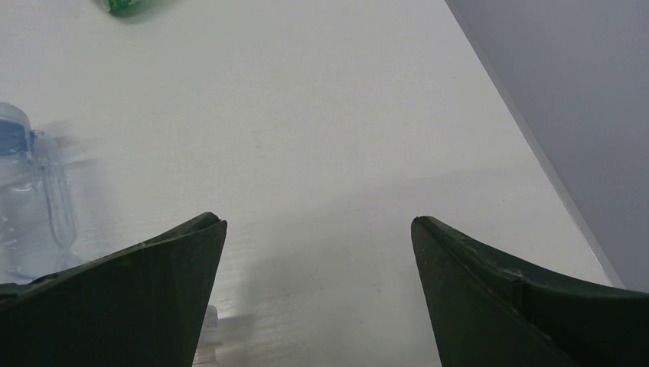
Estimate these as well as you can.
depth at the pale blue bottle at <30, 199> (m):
0.210
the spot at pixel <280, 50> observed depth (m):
0.297
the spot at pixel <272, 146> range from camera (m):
0.245
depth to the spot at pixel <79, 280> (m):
0.072
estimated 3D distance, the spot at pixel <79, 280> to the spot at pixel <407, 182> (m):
0.204
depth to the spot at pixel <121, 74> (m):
0.268
